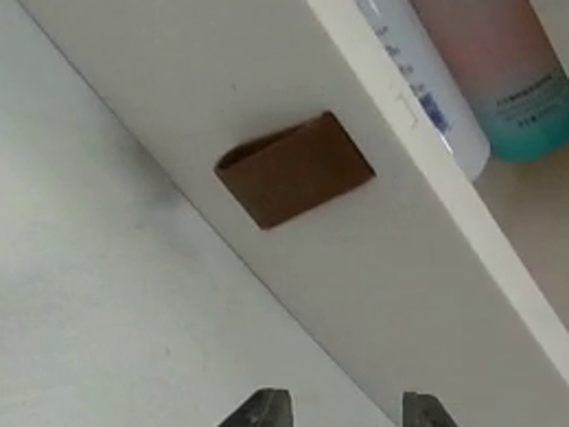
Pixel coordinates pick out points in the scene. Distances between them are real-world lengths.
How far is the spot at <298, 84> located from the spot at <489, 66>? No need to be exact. approximately 11 cm
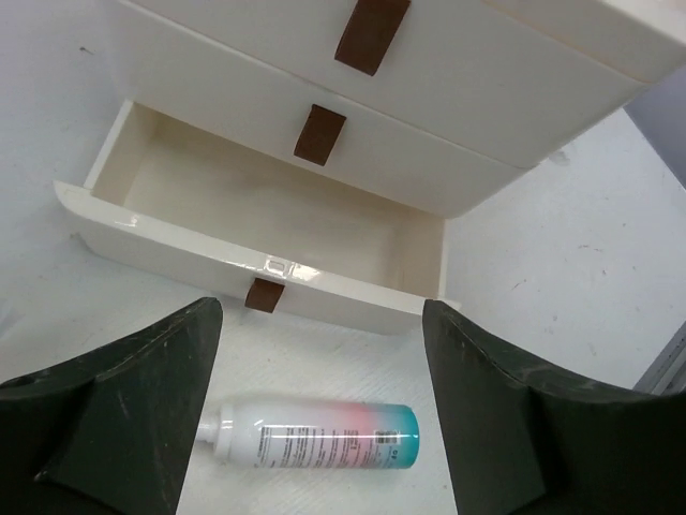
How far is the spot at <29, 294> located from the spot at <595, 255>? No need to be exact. approximately 54 cm
